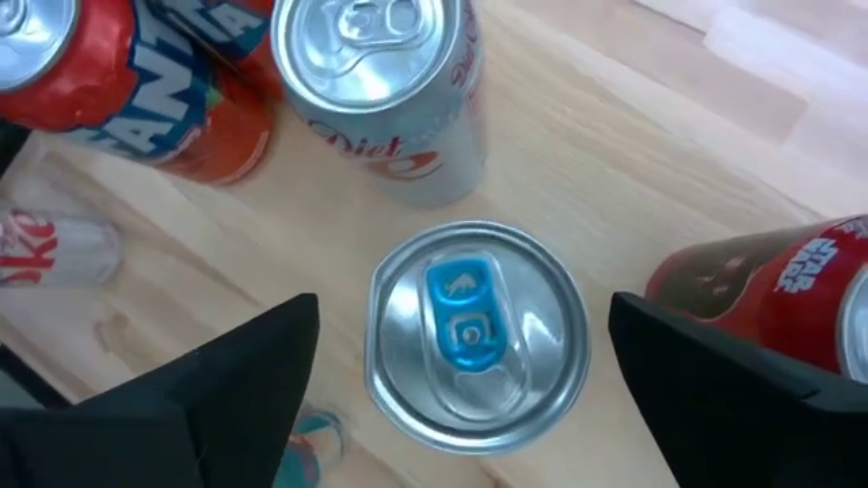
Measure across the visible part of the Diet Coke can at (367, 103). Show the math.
Physical span ≈ 5.6 cm
Edges: (290, 103), (478, 103)
Apparent span = 478 - 290 = 188 px
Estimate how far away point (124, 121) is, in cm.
16.1
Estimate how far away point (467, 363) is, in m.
0.10
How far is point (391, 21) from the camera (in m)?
0.12
